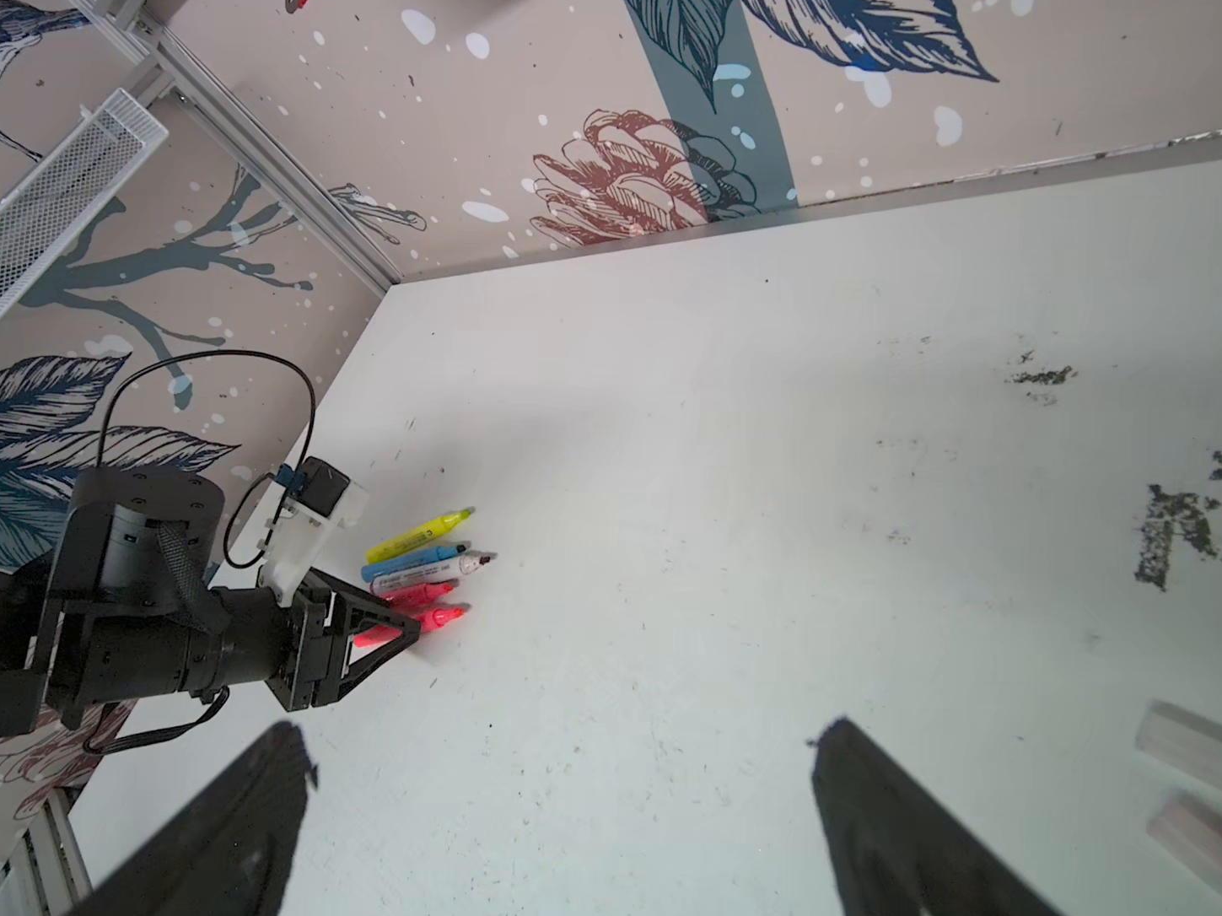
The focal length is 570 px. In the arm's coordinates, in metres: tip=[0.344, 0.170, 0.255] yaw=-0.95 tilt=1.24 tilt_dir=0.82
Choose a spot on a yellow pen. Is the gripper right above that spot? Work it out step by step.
Yellow pen: pixel (433, 528)
Going straight down, the gripper lands at: (832, 872)
Error right in the picture ≈ -0.265 m
Error up in the picture ≈ 0.245 m
Picture right, in the arm's axes = (cos(yaw), sin(yaw)) = (cos(-0.95), sin(-0.95)) = (0.582, -0.813)
Picture up, in the arm's axes = (-sin(yaw), cos(yaw)) = (0.813, 0.582)
Move = error right × picture right + error up × picture up = -0.265 × (0.582, -0.813) + 0.245 × (0.813, 0.582) = (0.045, 0.358) m
New position = tip + move = (0.344, 0.170) + (0.045, 0.358) = (0.389, 0.528) m
Length of the move = √(0.045² + 0.358²) = 0.361 m
Lined up (within 0.02 m)? 0.361 ≥ 0.02, so no
